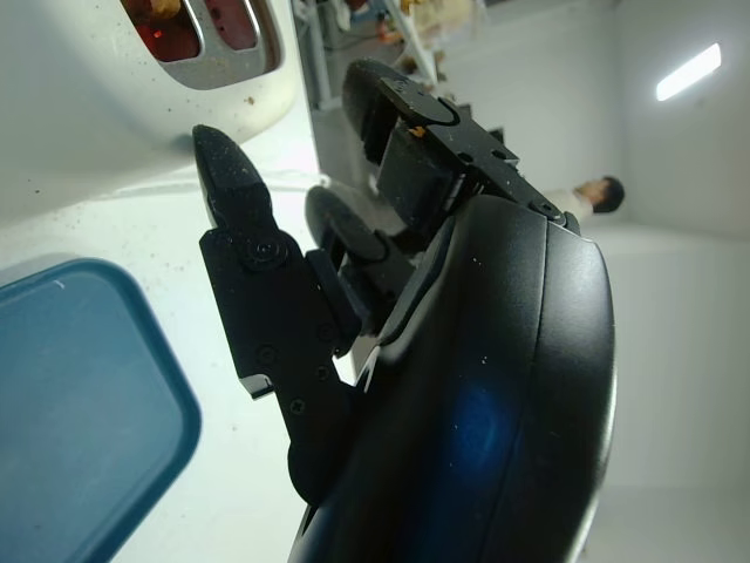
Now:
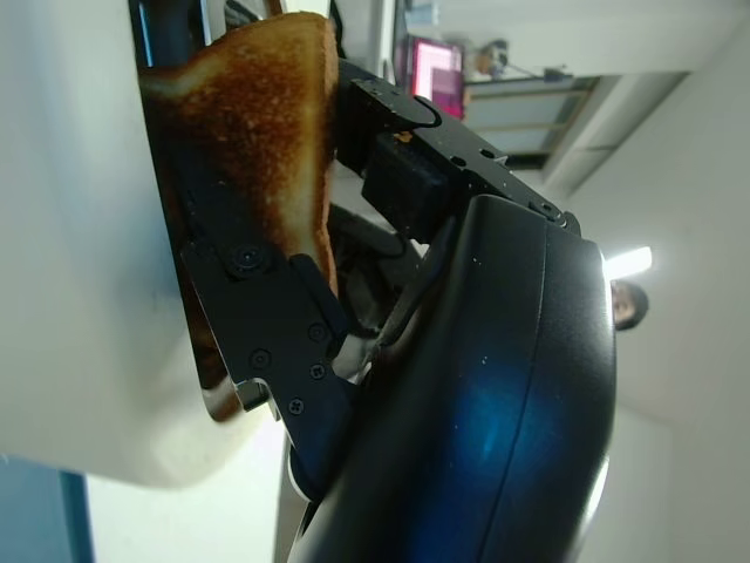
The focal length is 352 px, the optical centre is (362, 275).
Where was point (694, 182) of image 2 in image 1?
out of view
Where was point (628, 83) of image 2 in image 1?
out of view
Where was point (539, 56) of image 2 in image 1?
out of view
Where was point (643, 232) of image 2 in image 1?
[710, 25]
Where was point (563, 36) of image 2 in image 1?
out of view
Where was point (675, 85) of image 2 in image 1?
out of view
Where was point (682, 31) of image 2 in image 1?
out of view
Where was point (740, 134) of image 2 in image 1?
out of view
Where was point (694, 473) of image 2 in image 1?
out of view
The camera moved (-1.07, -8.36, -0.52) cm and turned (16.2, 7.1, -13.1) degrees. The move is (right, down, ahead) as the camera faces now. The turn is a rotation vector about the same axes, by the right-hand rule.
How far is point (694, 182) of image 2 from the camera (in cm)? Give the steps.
In image 1: out of view, so can't triangulate
Estimated depth ≈ 254.9 cm
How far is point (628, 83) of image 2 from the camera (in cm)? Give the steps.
In image 1: out of view, so can't triangulate
Estimated depth ≈ 259.6 cm
